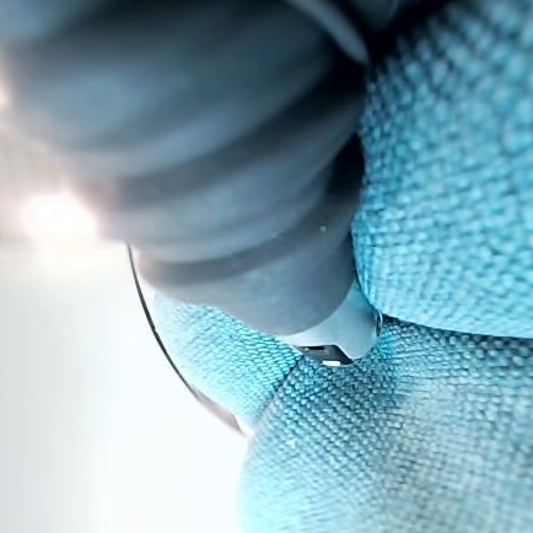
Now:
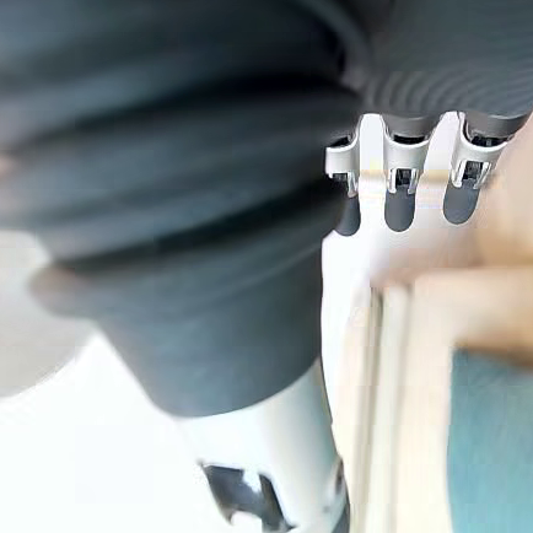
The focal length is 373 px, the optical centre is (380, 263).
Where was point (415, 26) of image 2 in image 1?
moved
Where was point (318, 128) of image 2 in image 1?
on the gripper
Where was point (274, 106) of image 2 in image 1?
on the gripper
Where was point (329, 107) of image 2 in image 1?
on the gripper
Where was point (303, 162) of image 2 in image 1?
on the gripper
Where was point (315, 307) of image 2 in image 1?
on the gripper
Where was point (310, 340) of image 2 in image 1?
on the gripper
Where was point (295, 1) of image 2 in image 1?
on the gripper
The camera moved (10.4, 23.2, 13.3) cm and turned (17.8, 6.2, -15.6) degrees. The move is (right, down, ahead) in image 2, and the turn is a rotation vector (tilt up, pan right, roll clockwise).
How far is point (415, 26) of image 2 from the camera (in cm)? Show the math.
Match in image 1: it moved, so can't triangulate
Estimated depth: about 6.9 cm
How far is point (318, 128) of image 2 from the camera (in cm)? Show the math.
Match in image 1: it moves with the camera, so can't triangulate
Estimated depth: about 6.2 cm
